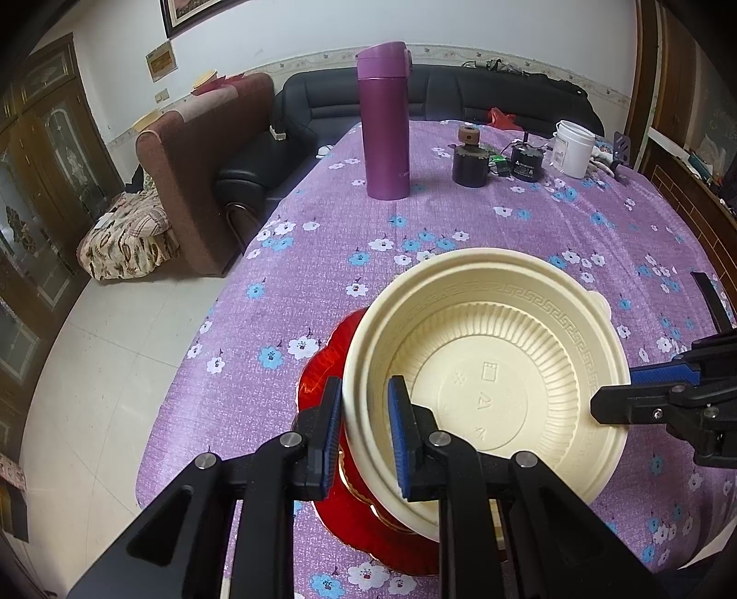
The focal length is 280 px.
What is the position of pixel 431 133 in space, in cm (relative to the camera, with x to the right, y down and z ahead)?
(14.9, -40.8, 55.2)

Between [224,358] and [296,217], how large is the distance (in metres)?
0.213

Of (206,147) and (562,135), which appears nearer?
(562,135)

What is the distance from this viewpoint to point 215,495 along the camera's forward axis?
5.4cm

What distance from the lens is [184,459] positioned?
0.591 ft

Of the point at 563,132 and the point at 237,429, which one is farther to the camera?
the point at 563,132

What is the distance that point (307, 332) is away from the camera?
10.10 inches

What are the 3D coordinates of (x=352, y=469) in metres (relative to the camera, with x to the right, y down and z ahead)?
(-0.010, 0.100, 0.157)

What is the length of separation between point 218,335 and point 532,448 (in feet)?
0.926

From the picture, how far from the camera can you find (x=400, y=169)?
0.352m

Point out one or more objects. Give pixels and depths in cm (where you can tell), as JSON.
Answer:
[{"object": "wooden lid", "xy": [469, 135], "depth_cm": 34.9}, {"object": "cream plastic bowl", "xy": [488, 363], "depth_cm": 15.7}, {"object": "red plate", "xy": [322, 382]}, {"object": "white tub", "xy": [572, 149], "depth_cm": 38.2}, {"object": "tall purple flask", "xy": [384, 122], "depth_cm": 30.1}]

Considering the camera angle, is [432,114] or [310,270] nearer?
[310,270]

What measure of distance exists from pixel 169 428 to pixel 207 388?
6.0 centimetres

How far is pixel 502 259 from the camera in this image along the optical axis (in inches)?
5.61

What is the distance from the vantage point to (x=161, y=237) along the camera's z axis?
3.811 ft

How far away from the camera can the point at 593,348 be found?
0.119 m

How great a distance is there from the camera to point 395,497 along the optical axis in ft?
0.302

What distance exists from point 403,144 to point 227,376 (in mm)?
346
